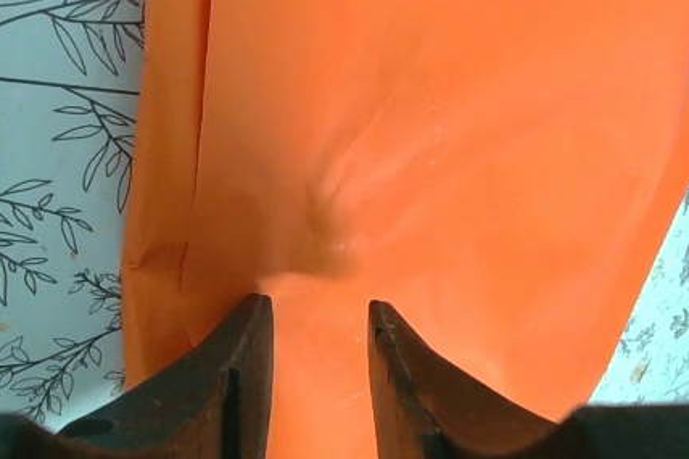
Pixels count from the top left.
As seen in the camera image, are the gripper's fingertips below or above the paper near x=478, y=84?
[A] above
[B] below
[B]

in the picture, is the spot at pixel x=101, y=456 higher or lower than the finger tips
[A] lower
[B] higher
[A]

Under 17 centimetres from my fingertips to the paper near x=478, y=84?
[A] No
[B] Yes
[B]

